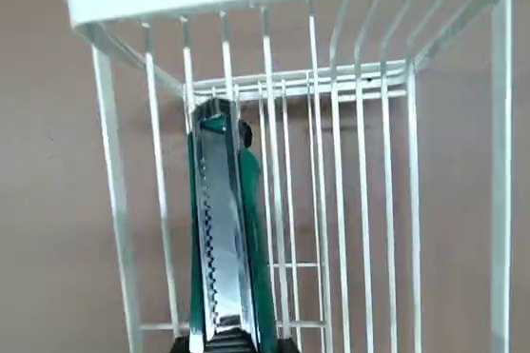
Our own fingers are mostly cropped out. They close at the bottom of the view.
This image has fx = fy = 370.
- the utility knife seen at x=227, y=231 from fingertips, gripper axes (cm): left by 0; up by 5; back by 0
